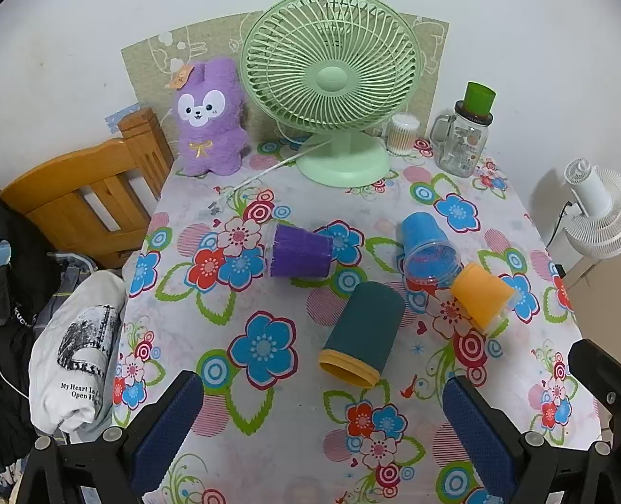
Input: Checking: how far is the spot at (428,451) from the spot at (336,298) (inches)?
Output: 8.7 inches.
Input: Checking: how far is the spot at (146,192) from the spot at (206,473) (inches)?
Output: 25.3 inches.
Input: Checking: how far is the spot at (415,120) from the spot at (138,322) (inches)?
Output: 23.2 inches.
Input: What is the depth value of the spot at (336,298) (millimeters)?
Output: 364 millimeters.
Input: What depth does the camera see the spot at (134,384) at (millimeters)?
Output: 298 millimeters.
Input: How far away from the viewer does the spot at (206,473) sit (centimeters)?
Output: 23.7 centimeters.
